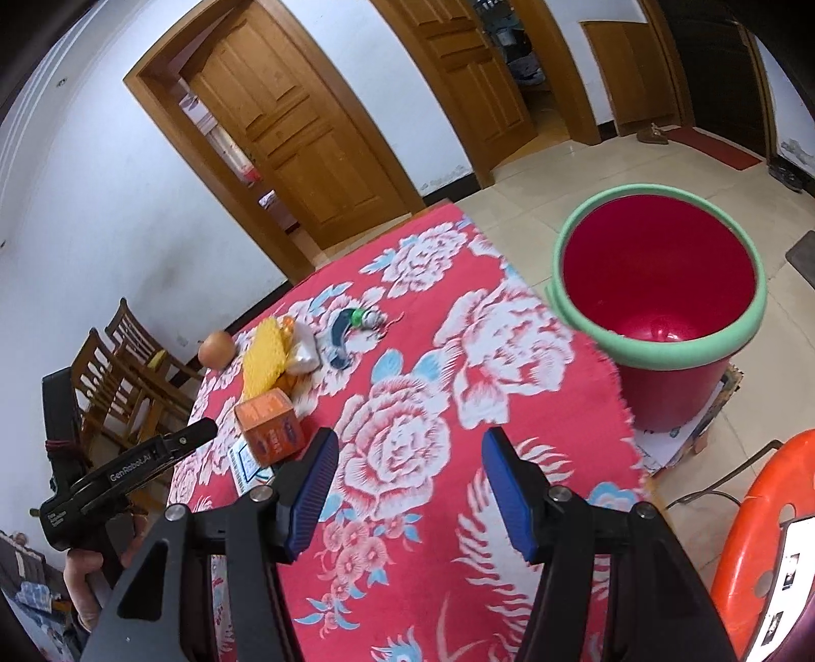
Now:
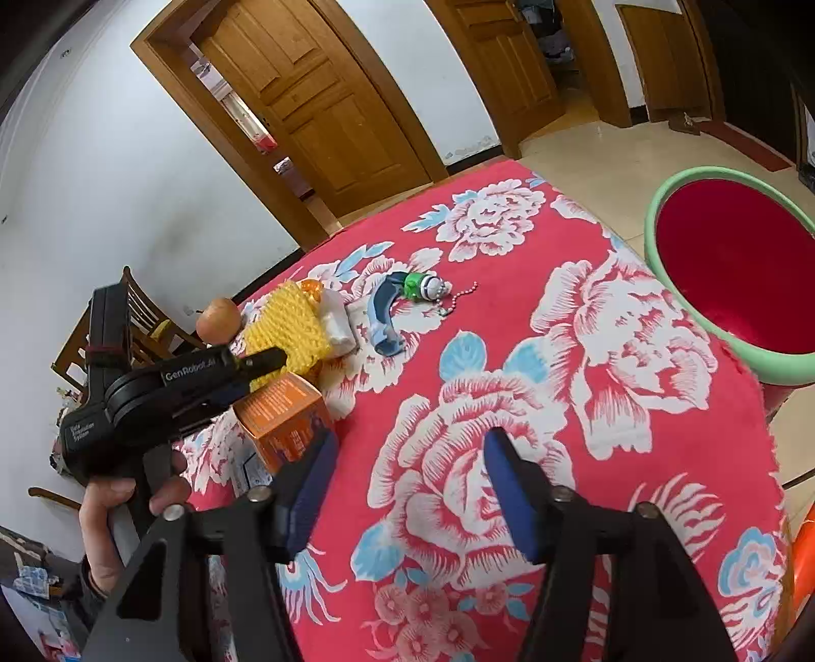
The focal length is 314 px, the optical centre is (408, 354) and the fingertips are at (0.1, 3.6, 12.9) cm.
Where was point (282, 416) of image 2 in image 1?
[264, 418]
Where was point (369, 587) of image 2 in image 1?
[320, 526]
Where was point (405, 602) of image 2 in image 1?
[342, 533]
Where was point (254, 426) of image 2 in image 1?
[245, 422]
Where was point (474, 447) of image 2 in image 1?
[389, 425]
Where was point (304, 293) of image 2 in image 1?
[282, 327]
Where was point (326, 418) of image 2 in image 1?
[294, 422]
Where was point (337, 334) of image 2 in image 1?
[305, 356]
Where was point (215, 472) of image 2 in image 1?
[216, 466]
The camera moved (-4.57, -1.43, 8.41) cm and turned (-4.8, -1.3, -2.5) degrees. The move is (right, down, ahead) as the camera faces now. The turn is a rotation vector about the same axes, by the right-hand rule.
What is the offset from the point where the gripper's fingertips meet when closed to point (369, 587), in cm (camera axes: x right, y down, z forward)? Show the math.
In image 1: (320, 526)
Lens distortion: too large to triangulate
Depth by eye ≈ 13.1 cm
Right of the camera ≈ -2.1 cm
Down from the camera ≈ 12.3 cm
From the fingertips = (right, down, depth) - fingertips = (-2.1, 12.3, 13.1) - (0.1, 3.6, 12.9) = (-2.2, 8.7, 0.2) cm
Would the fingertips close on that exact spot? no
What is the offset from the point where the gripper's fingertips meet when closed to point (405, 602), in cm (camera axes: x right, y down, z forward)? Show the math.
In image 1: (342, 533)
Lens distortion: too large to triangulate
Depth by eye ≈ 11.9 cm
Right of the camera ≈ -0.2 cm
Down from the camera ≈ 12.3 cm
From the fingertips = (right, down, depth) - fingertips = (-0.2, 12.3, 11.9) - (0.1, 3.6, 12.9) = (-0.3, 8.7, -1.0) cm
Would the fingertips close on that exact spot? no
